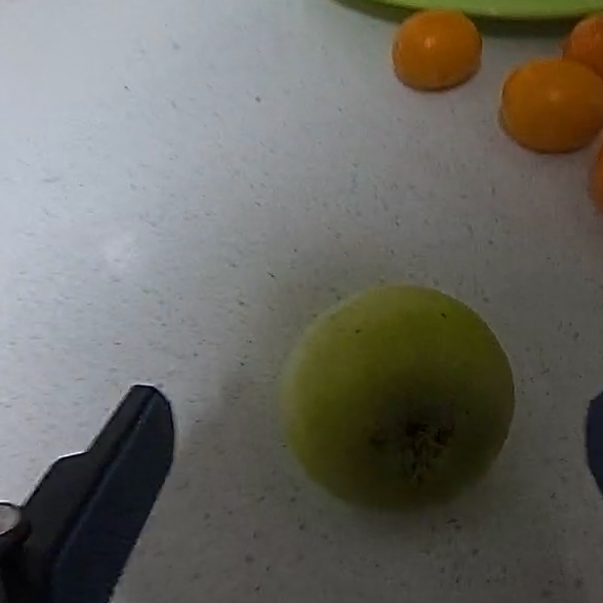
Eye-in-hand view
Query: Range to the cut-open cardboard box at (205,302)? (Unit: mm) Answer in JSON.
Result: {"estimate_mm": null}
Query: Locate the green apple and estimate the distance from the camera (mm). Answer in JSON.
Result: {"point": [398, 398], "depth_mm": 114}
